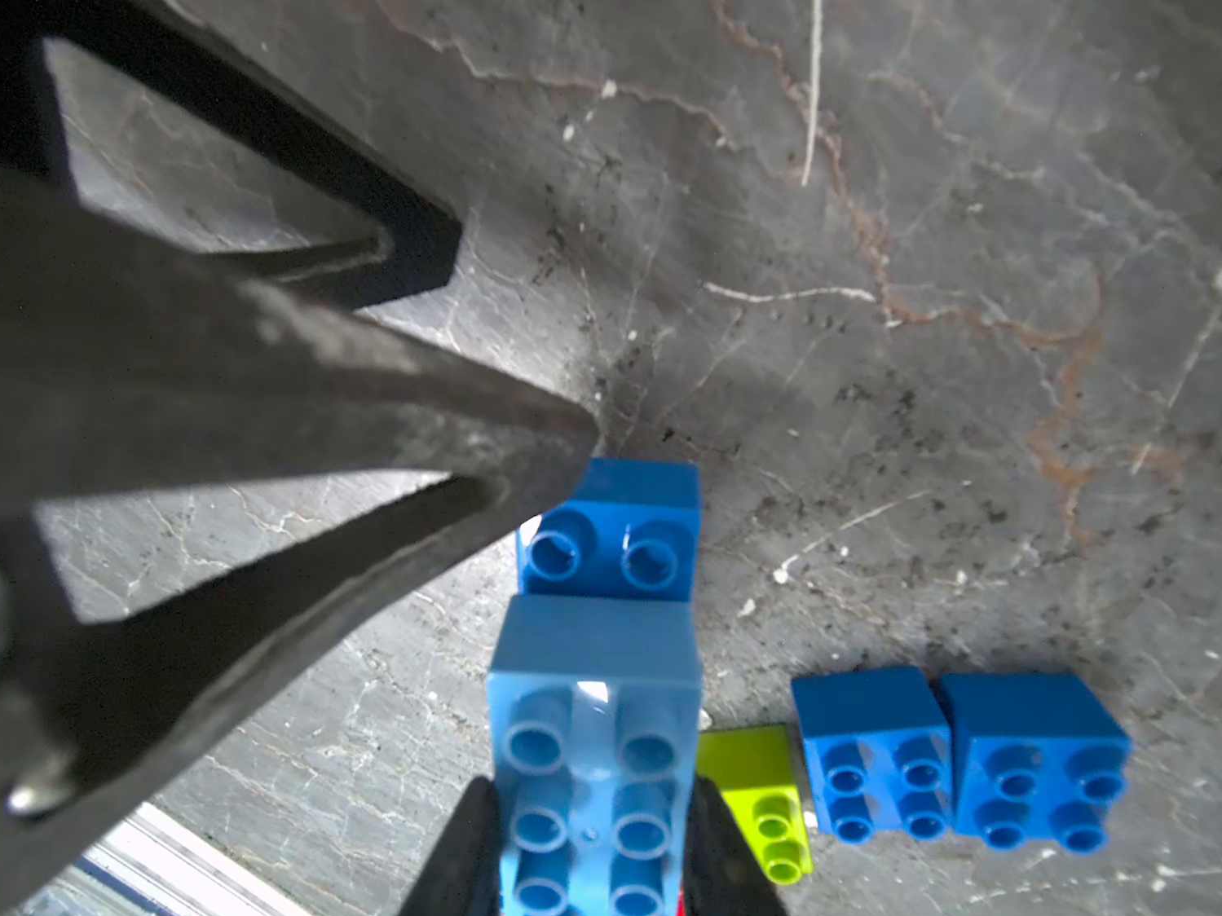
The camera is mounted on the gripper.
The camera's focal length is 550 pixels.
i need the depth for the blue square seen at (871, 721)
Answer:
0.129 m
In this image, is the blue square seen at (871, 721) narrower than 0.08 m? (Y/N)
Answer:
Y
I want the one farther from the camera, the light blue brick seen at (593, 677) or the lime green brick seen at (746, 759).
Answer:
the lime green brick
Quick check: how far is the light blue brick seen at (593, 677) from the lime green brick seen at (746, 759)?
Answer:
0.086 m
